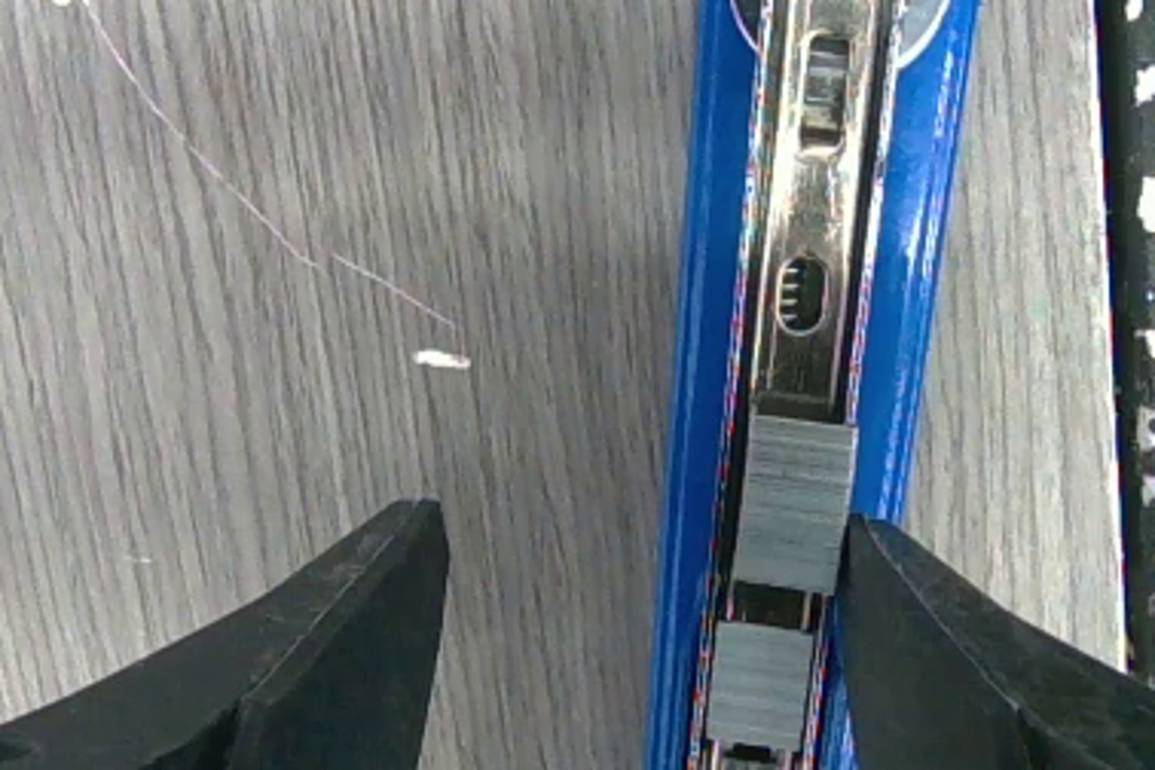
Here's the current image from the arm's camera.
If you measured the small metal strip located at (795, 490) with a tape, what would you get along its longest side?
0.8 inches
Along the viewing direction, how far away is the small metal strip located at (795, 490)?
5.7 inches
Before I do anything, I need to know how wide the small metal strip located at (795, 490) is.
0.5 inches
